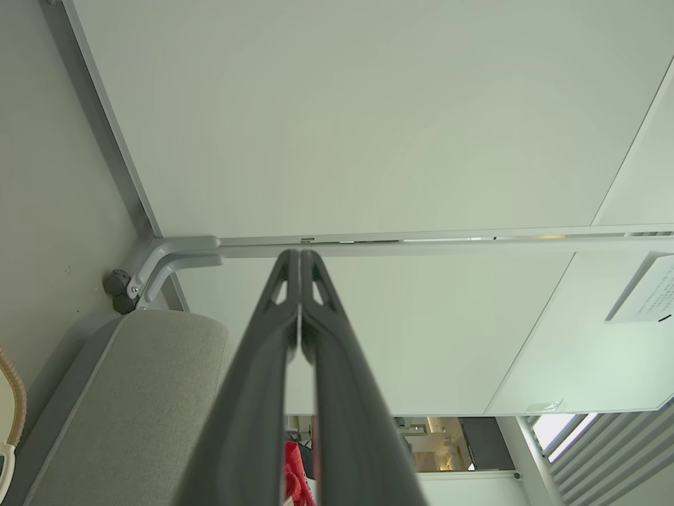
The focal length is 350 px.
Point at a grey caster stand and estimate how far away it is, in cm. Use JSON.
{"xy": [177, 254], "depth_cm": 97.6}
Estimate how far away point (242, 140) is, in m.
0.777
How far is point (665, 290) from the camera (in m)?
1.020
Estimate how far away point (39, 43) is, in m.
0.636
